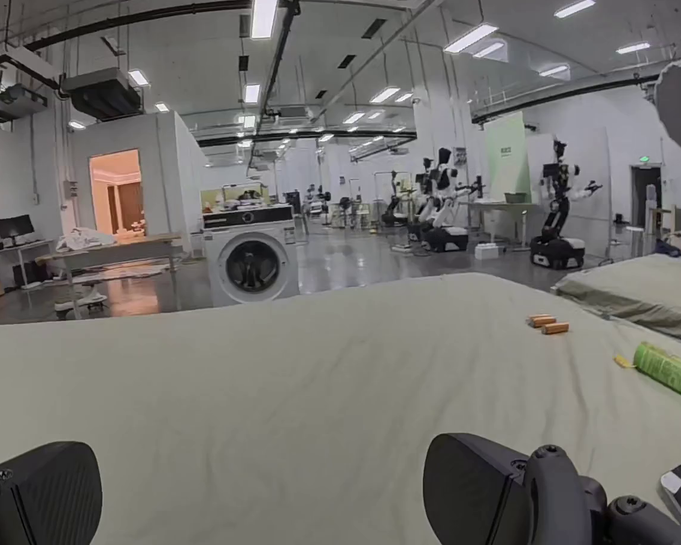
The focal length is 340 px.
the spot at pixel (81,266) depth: 69 inches
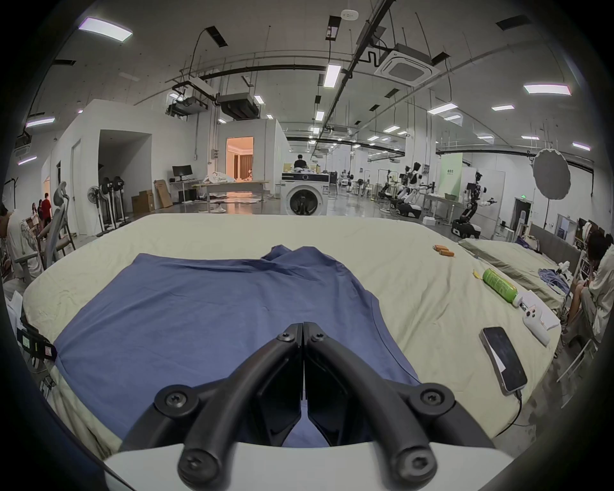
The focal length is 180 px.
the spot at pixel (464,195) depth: 126 inches
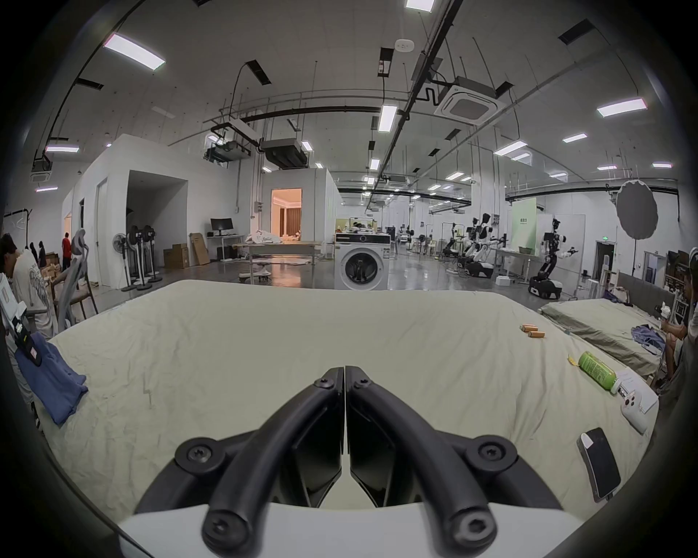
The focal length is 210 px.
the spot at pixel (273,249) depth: 84 inches
